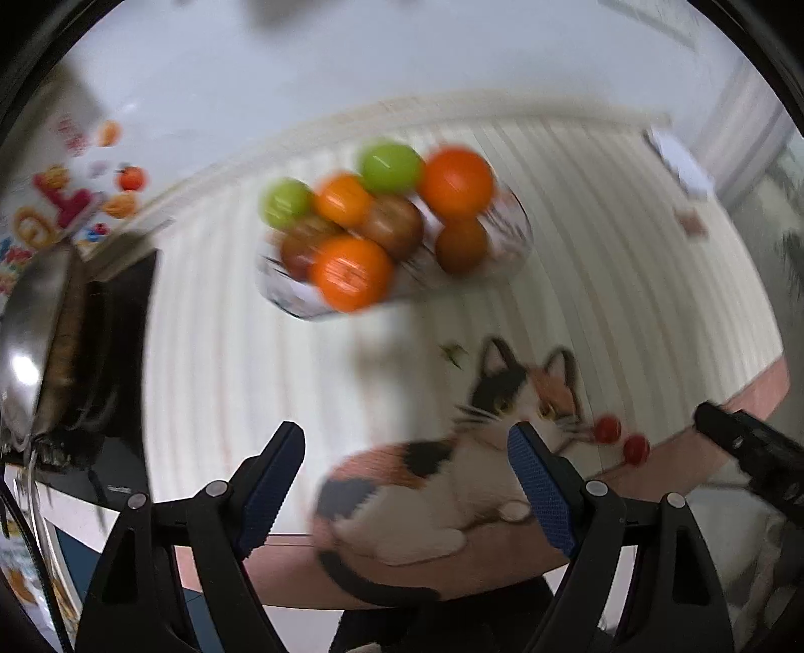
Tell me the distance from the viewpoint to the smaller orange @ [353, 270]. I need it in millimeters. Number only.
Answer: 231
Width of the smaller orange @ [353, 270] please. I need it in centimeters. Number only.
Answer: 6.1
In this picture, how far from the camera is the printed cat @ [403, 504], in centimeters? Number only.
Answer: 23.9
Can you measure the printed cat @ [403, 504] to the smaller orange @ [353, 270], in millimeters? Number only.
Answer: 199
